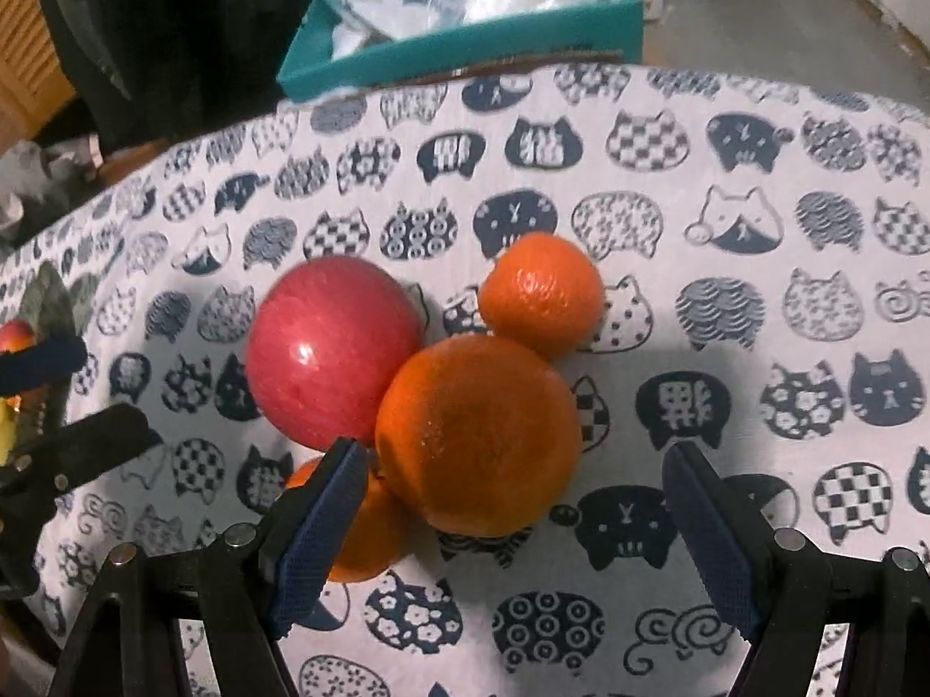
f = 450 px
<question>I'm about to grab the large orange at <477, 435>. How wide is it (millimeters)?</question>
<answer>Approximately 64mm</answer>
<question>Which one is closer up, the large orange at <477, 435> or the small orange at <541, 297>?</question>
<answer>The large orange</answer>
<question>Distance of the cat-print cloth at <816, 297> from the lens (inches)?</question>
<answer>Approximately 7in</answer>
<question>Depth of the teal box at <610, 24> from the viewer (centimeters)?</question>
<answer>Approximately 32cm</answer>
